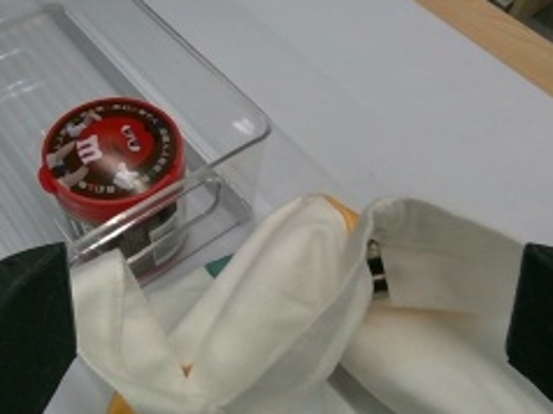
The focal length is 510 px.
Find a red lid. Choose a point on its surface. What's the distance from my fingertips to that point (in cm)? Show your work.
Where the fingertips would meet: at (287, 261), depth ≈ 11.2 cm
Red lid: at (112, 145), depth ≈ 23.0 cm
Forward = object depth − fingertip depth = 23.0 − 11.2 = 11.8 cm
Right of the fingertips ≈ -7.0 cm
Down from the fingertips ≈ -4.6 cm
Total distance = √(forward² + right² + down²) = √(11.8² + (-7.0)² + (-4.6)²) = 14.5 cm
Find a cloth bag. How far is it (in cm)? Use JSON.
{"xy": [312, 389], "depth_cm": 21.6}
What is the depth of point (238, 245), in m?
0.301
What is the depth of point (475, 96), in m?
0.387
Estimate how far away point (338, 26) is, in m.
0.420
